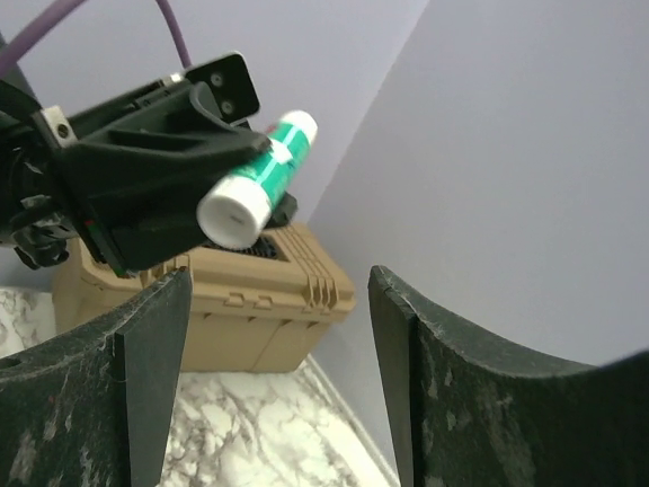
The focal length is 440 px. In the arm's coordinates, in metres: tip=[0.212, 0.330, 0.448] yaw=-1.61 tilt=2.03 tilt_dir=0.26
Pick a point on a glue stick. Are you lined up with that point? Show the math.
Glue stick: at (237, 210)
Going straight down, the gripper lands: below the image
Gap right in the image ≈ -0.024 m
Gap up in the image ≈ -0.008 m, ignoring height (the point only appears above the landing spot because of the viewpoint)
Image right, in the arm's axes = (cos(yaw), sin(yaw)) = (cos(-1.61), sin(-1.61)) = (-0.039, -0.999)
Image up, in the arm's axes = (-sin(yaw), cos(yaw)) = (0.999, -0.039)
Move = gap right * image right + gap up * image up = -0.024 * (-0.039, -0.999) + (-0.008) * (0.999, -0.039) = (-0.007, 0.024) m
New position = tip + move = (0.212, 0.330) + (-0.007, 0.024) = (0.205, 0.354) m
Length of the move = sqrt((-0.007)^2 + 0.024^2) = 0.025 m
Lined up (within 0.02 m)? 0.025 >= 0.02, so no
